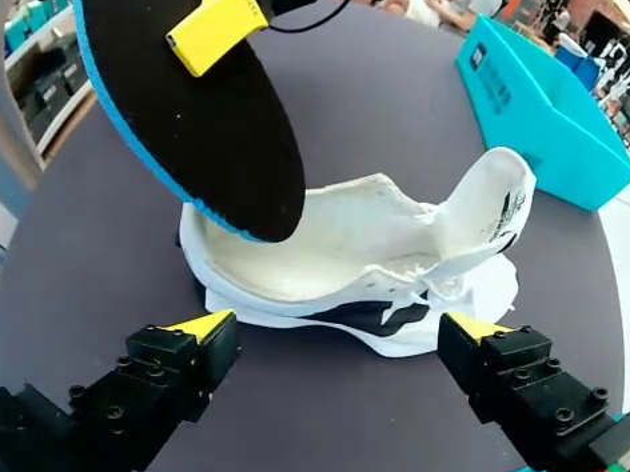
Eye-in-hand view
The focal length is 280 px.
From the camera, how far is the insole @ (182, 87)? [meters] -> 0.076 meters.
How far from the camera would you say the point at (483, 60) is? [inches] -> 14.7 inches.
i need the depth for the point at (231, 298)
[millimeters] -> 174 millimeters.
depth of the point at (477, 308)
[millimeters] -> 182 millimeters.
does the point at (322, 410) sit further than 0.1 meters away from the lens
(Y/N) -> Y.
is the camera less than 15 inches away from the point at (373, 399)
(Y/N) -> Y.
